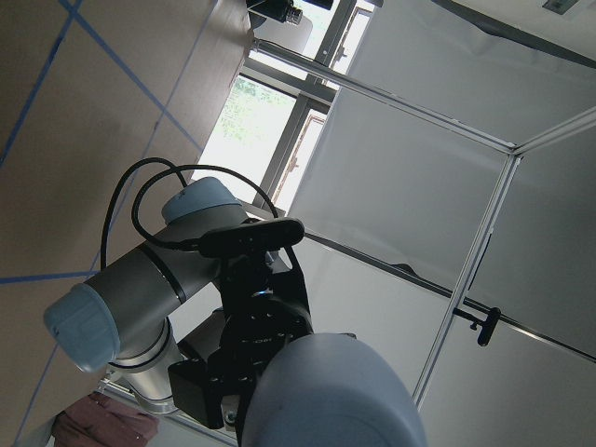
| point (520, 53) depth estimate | 2.75 meters |
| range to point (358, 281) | 2.56 meters |
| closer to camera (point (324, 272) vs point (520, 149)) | point (520, 149) |
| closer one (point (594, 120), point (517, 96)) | point (594, 120) |
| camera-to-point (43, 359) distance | 0.90 meters |
